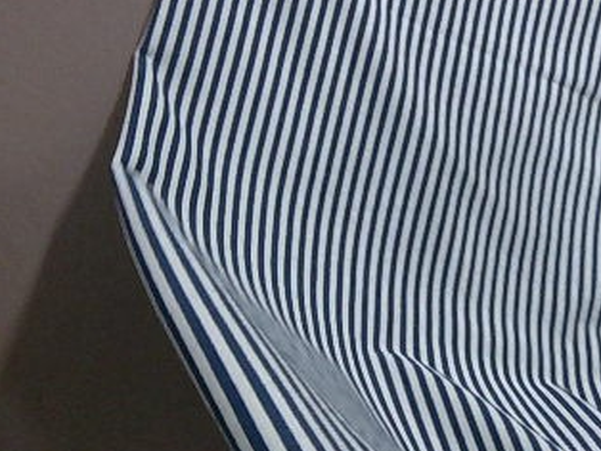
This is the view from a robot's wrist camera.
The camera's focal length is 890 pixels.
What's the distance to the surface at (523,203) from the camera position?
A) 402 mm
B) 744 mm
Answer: A
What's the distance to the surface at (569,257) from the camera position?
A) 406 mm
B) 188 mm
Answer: A
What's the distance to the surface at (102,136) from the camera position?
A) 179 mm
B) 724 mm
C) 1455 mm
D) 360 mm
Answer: D
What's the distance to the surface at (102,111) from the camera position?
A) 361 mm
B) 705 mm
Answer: A
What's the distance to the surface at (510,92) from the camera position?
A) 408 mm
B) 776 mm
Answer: A
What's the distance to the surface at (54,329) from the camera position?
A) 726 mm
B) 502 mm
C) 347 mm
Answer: C
